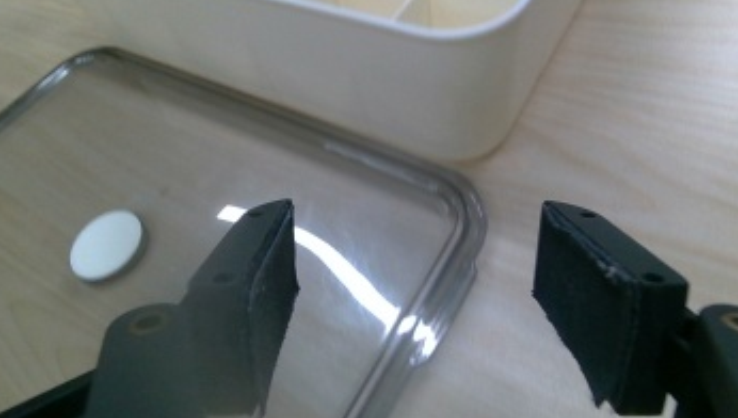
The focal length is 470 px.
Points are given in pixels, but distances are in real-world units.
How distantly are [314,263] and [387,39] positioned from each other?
0.10m

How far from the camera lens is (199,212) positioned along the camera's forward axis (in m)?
0.22

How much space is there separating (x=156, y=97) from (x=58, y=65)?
97 millimetres

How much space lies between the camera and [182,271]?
207 millimetres

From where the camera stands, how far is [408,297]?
18.2cm

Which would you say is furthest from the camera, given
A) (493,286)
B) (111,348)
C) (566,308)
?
(493,286)

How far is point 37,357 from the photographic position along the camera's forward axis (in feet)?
0.65

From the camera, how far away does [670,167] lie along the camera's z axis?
0.19m

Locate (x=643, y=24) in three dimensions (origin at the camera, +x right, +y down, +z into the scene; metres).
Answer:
(0.143, -0.096, 0.237)

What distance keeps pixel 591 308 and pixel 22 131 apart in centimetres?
33.0

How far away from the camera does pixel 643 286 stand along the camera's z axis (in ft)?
0.21

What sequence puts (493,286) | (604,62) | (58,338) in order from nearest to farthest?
(493,286) → (58,338) → (604,62)

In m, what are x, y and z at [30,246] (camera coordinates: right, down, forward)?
(-0.168, 0.019, 0.232)

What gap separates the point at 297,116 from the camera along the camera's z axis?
24.3 centimetres

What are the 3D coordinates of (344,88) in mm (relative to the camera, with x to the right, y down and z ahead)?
(-10, -51, 197)

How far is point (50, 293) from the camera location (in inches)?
8.42

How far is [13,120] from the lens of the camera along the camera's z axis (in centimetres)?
29.1

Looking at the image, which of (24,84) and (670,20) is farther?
(24,84)

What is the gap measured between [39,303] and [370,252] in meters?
0.15

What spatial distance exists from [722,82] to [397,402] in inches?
8.01

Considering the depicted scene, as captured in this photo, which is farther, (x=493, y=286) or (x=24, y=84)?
(x=24, y=84)

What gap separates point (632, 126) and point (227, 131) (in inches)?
7.84

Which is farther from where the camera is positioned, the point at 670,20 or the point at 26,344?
the point at 670,20
